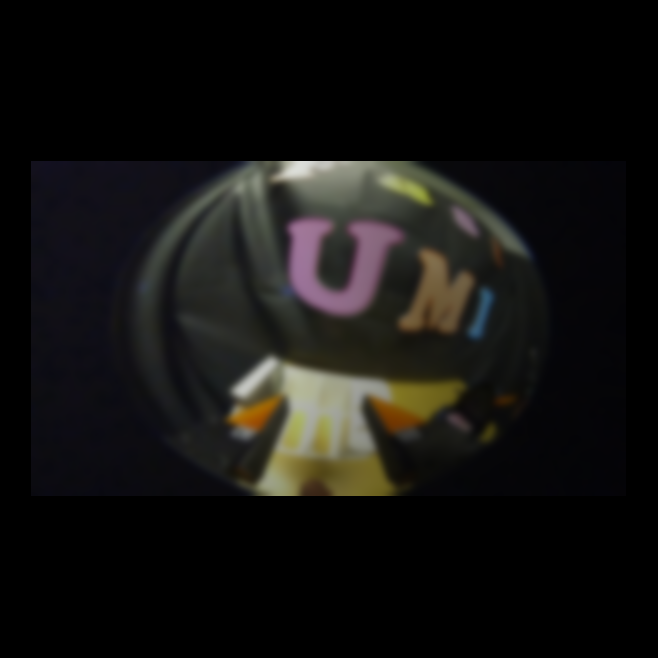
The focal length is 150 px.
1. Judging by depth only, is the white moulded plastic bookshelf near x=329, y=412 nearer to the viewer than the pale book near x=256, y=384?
no
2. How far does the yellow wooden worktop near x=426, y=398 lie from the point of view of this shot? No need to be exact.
about 54 cm
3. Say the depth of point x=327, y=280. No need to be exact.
about 38 cm
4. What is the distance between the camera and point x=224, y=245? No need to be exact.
about 30 cm
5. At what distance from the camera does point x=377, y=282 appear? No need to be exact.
about 31 cm
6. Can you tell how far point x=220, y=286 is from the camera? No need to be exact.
about 36 cm
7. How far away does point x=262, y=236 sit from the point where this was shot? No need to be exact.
about 33 cm
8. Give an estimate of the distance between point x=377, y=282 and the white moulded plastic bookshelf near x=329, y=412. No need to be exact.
about 46 cm
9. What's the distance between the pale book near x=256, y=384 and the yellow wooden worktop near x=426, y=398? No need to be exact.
about 73 cm
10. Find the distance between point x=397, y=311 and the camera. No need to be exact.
about 43 cm
